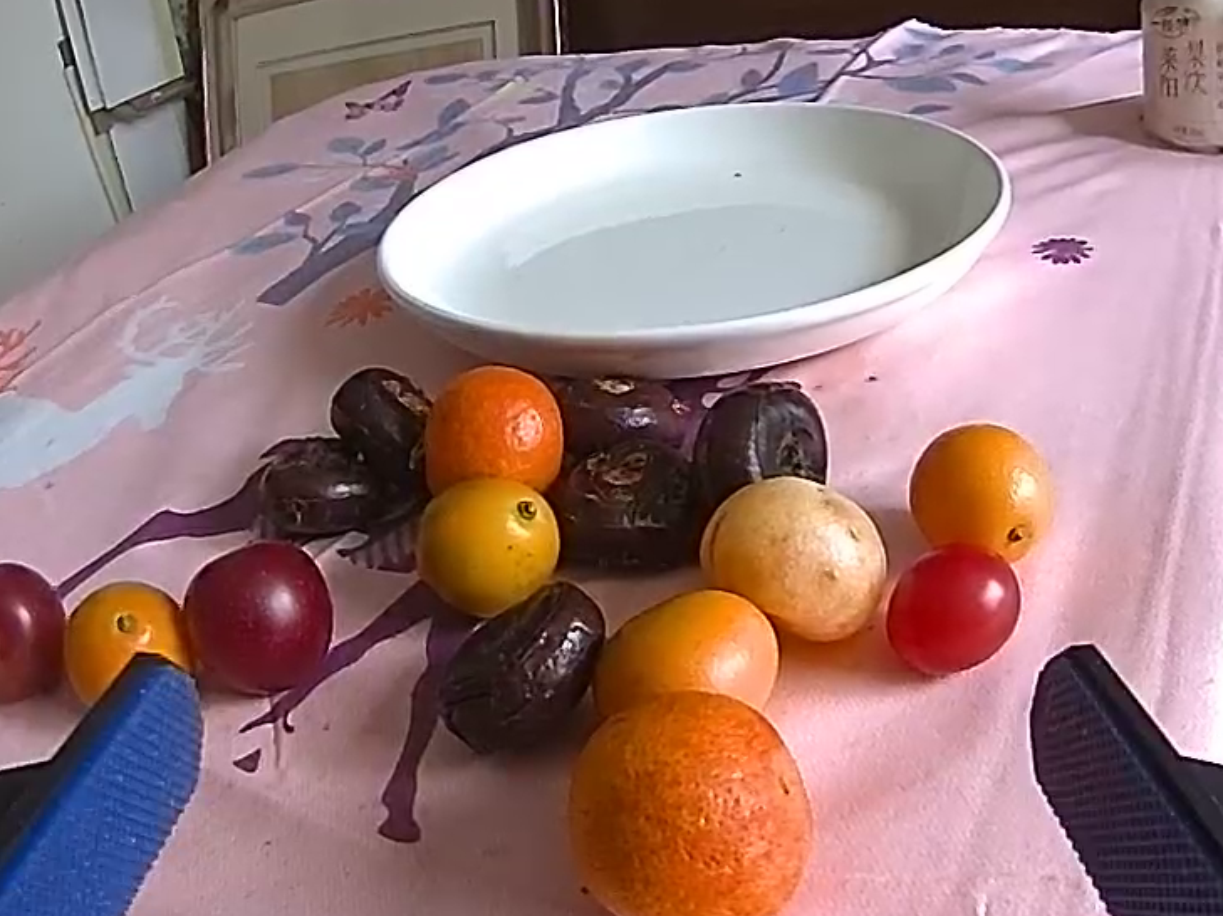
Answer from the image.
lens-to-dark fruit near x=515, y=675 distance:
206 mm
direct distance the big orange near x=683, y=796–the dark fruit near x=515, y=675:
59 mm
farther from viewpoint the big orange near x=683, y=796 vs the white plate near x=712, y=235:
the white plate
